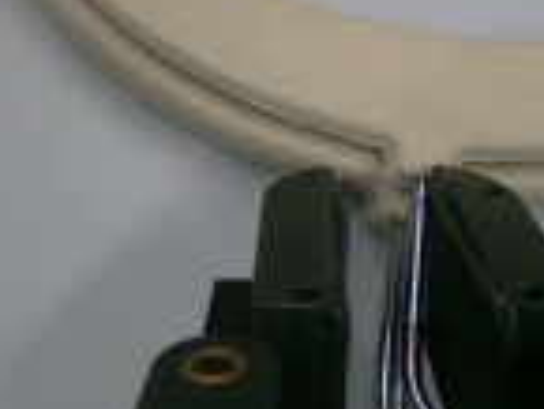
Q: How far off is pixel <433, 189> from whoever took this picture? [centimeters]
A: Depth: 9.2 centimeters.
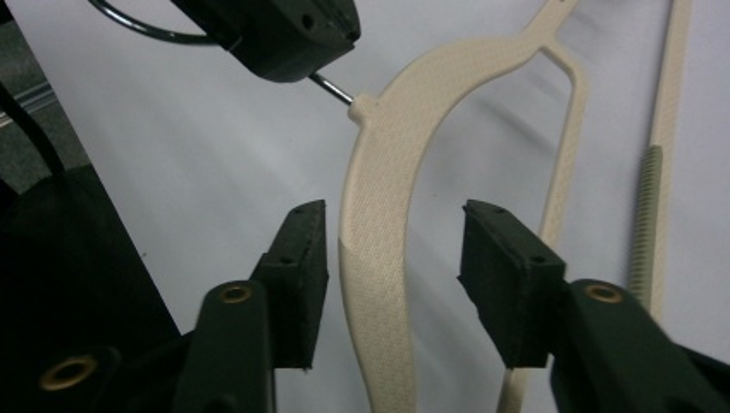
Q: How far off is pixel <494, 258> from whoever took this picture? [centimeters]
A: Depth: 7.9 centimeters.
